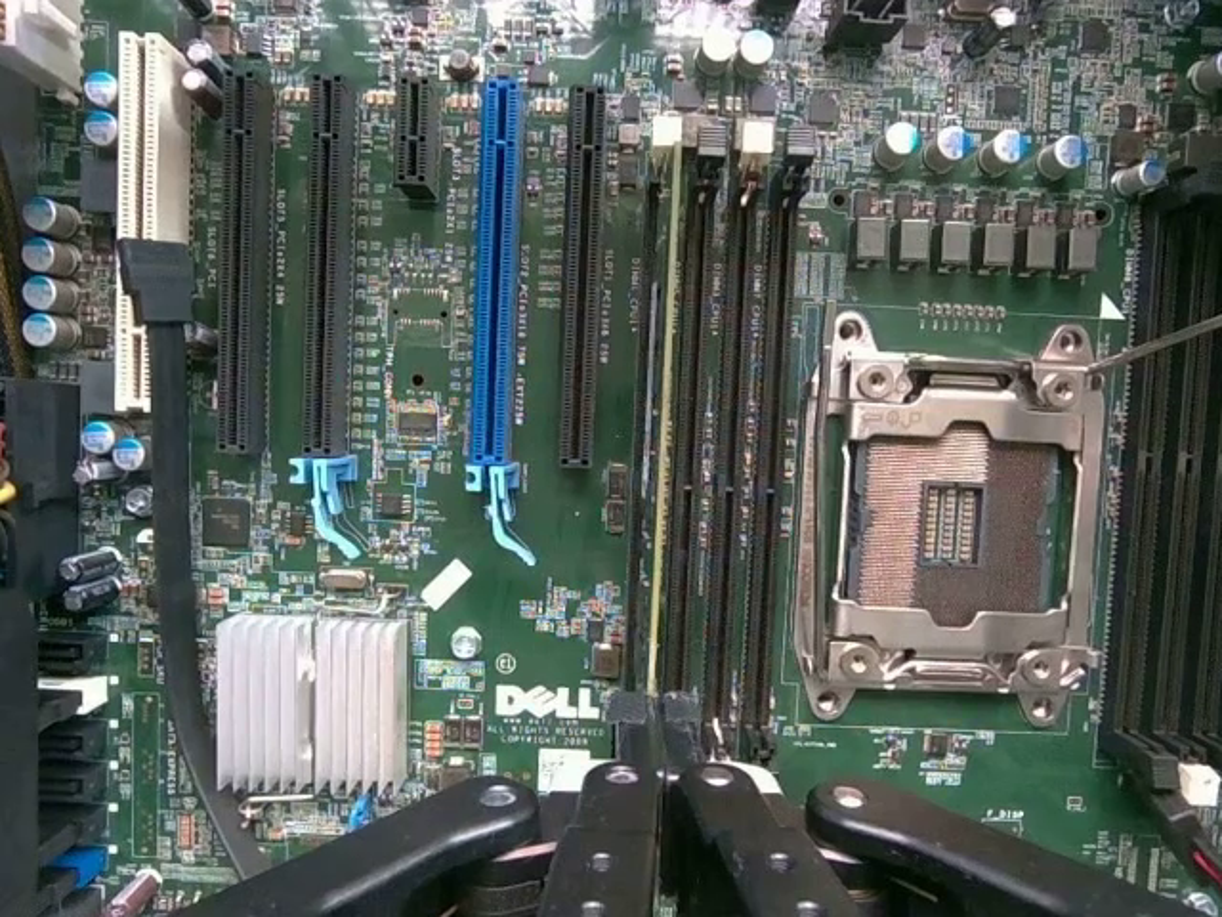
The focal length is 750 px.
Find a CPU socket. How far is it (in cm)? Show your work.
Pixel: (948, 507)
Opposite edges: (943, 691), (955, 358)
Size in pixels = √((955 - 943)² + (691 - 358)²) = 333 px
Actual size ≈ 8.3 cm
Depth = focal length · actual size / size in pixels = 750 · 8.3 / 333 = 18.7 cm
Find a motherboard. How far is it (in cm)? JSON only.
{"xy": [652, 344], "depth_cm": 18.5}
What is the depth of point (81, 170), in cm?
17.9
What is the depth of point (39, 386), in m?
0.17
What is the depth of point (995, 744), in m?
0.19
